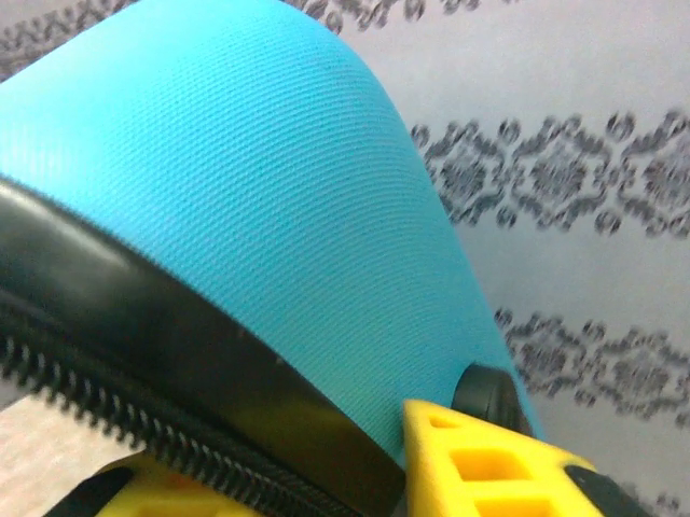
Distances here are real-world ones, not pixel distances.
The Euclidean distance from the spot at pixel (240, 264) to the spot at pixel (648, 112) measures 0.252 m.
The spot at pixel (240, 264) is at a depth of 0.067 m.
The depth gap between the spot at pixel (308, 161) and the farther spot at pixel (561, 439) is 0.251 m.
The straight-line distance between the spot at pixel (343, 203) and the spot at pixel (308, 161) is 0.011 m.
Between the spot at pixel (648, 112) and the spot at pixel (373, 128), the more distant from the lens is the spot at pixel (648, 112).
